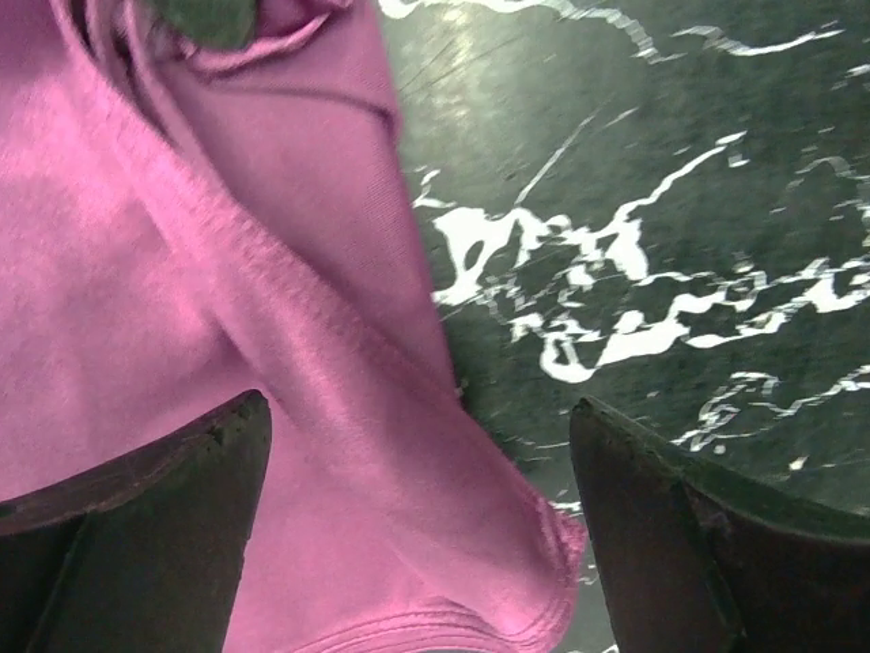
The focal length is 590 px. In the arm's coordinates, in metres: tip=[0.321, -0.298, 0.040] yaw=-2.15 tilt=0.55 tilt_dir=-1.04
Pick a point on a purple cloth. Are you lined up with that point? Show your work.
Purple cloth: pixel (143, 252)
Going straight down, the gripper lands at: (417, 401)
Error right in the picture ~ -0.062 m
Error up in the picture ~ 0.037 m
Picture right, in the arm's axes = (cos(yaw), sin(yaw)) = (cos(-2.15), sin(-2.15)) = (-0.547, -0.837)
Picture up, in the arm's axes = (-sin(yaw), cos(yaw)) = (0.837, -0.547)
Move = error right * picture right + error up * picture up = -0.062 * (-0.547, -0.837) + 0.037 * (0.837, -0.547) = (0.065, 0.032) m
Target = tip + move = (0.321, -0.298) + (0.065, 0.032) = (0.386, -0.266) m
Length of the move = sqrt(0.065**2 + 0.032**2) = 0.072 m
Lined up (within 0.02 m)? 0.072 >= 0.02, so no
